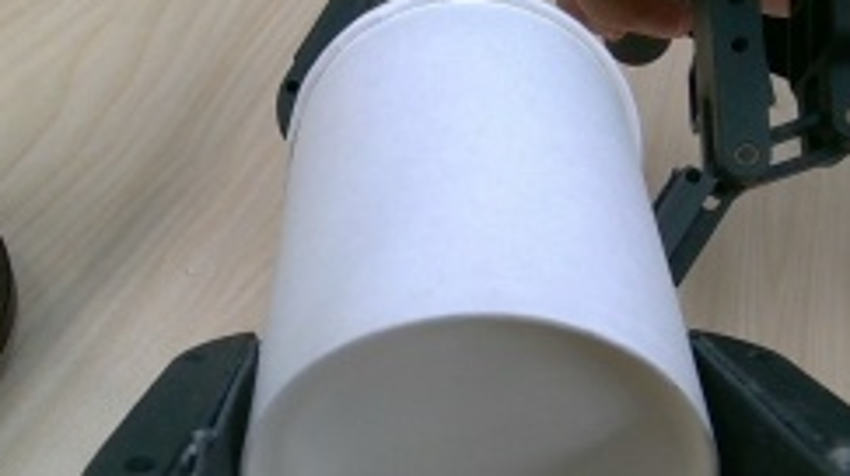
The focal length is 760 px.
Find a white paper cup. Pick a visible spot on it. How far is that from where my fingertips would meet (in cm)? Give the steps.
Where the fingertips would meet: pixel (464, 390), depth ≈ 11.4 cm
White paper cup: pixel (484, 460), depth ≈ 8.3 cm
Forward = object depth − fingertip depth = 8.3 − 11.4 = -3.1 cm
Right of the fingertips ≈ 0.0 cm
Down from the fingertips ≈ 0.6 cm
Distance = √(forward² + right² + down²) = √((-3.1)² + 0.0² + 0.6²) = 3.2 cm
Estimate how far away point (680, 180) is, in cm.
16.1
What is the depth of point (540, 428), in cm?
8.1
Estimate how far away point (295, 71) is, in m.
0.178
